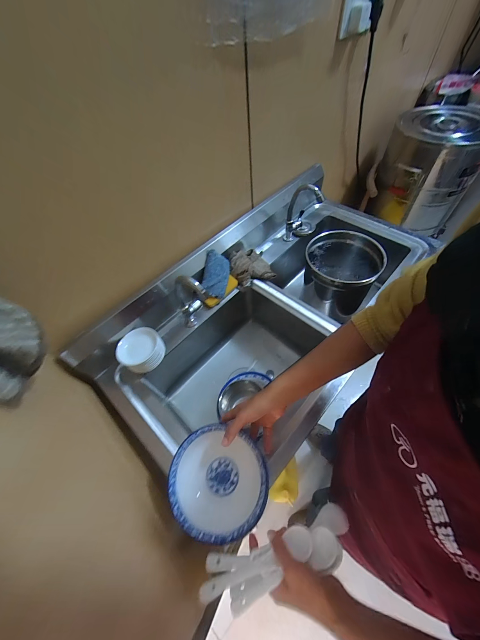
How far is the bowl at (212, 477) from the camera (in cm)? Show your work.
Edge pixels: (219, 423), (219, 546)
Actual size ≈ 20.7 cm
Apparent size = 546 - 423 = 123 px
Focal length ≈ 240 px
Depth = focal length * actual size / apparent size = 240 * 20.7 / 123 = 40.4 cm
